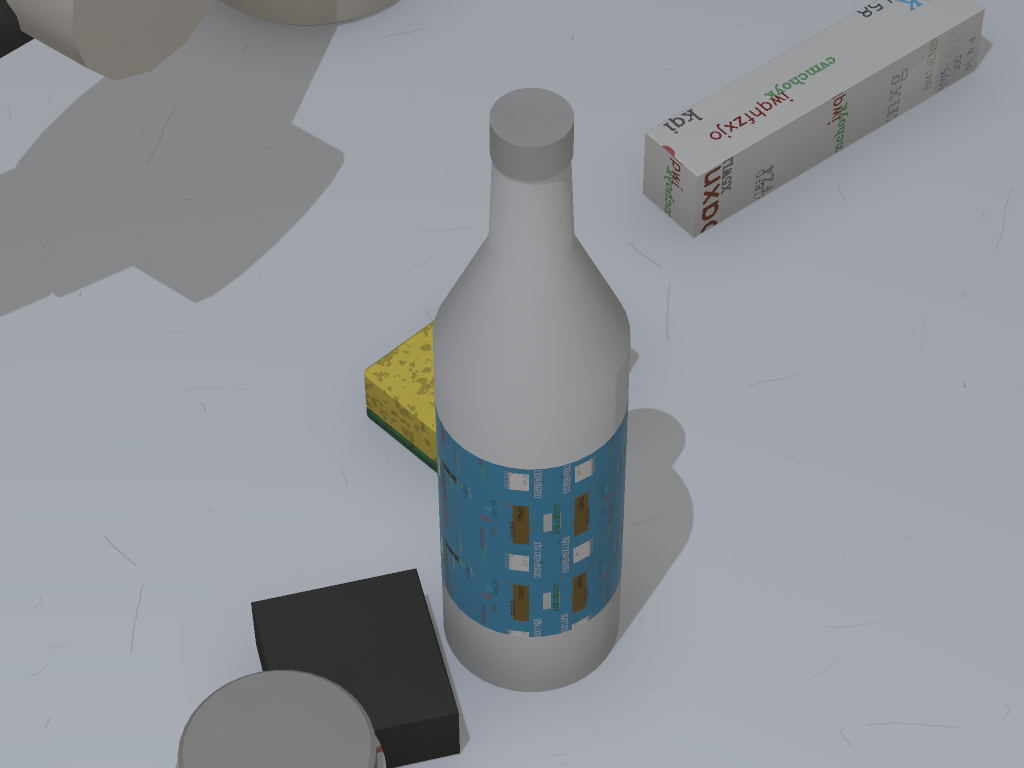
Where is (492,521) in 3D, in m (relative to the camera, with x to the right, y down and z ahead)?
(-0.008, 0.054, 1.147)

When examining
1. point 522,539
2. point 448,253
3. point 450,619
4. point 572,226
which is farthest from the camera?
point 448,253

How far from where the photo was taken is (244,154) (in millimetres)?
1441

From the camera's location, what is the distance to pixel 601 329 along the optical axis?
109.1 centimetres

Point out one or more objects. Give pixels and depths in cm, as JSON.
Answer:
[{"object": "bottle", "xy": [531, 422], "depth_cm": 109.6}]

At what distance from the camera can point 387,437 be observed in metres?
1.32

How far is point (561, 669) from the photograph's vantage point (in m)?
1.22

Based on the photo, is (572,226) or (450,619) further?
(450,619)

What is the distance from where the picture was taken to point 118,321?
1369 mm

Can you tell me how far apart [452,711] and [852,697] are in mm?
173

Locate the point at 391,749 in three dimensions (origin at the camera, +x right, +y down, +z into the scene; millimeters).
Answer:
(-49, 150, 1195)

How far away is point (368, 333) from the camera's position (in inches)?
53.67

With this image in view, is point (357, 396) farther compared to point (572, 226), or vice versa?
point (357, 396)

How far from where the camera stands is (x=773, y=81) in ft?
4.63

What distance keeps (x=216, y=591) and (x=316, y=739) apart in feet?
0.59

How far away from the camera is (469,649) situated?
4.020ft

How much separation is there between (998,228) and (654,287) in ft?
0.56

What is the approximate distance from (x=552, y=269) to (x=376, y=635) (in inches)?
8.59
